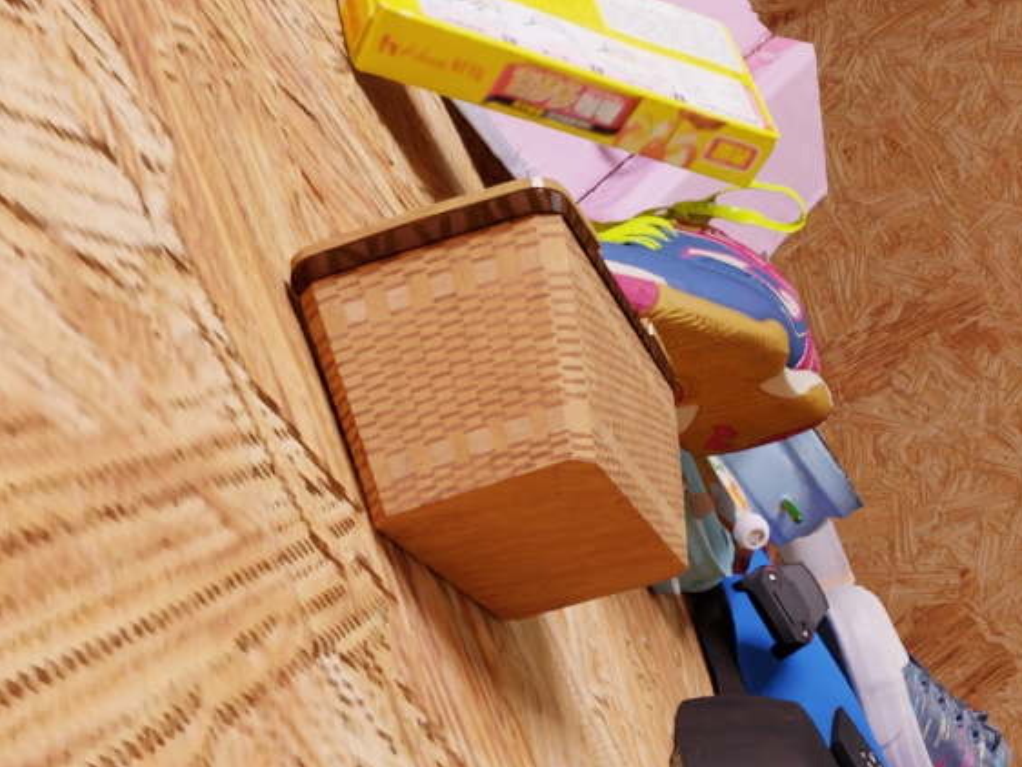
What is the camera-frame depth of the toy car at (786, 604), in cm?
78.1
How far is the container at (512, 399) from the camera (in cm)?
38.6
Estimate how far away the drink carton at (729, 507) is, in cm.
80.2
